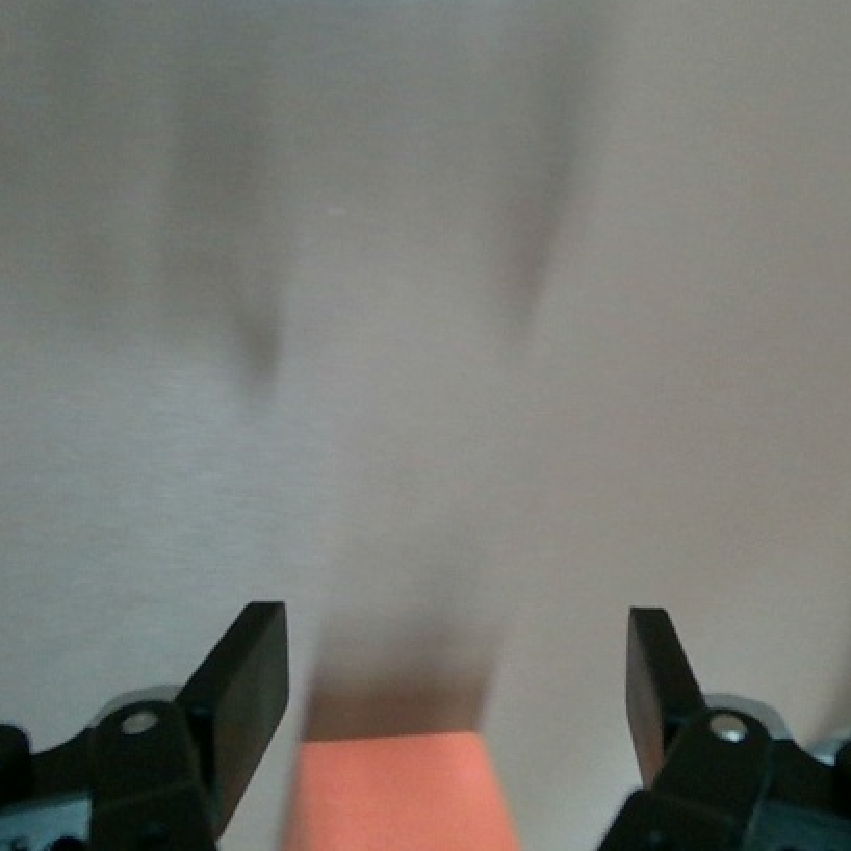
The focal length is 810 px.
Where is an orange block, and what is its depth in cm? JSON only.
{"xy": [388, 793], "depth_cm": 24.4}
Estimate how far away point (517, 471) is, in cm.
24.5
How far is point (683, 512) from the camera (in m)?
0.271
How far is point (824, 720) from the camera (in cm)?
32.8
